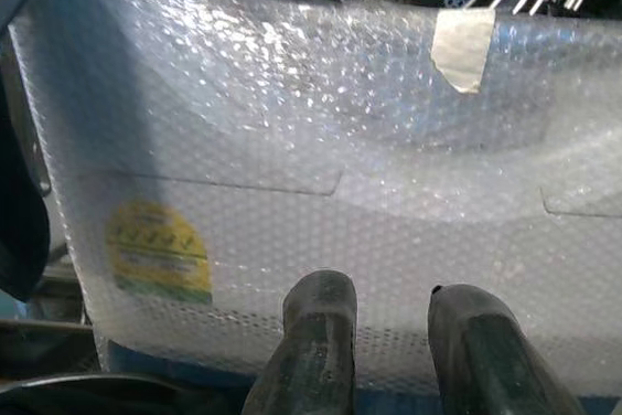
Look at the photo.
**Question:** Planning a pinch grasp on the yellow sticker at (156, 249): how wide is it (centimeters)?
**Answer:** About 7.7 centimeters

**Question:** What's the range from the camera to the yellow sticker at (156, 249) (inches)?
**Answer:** About 12.8 inches

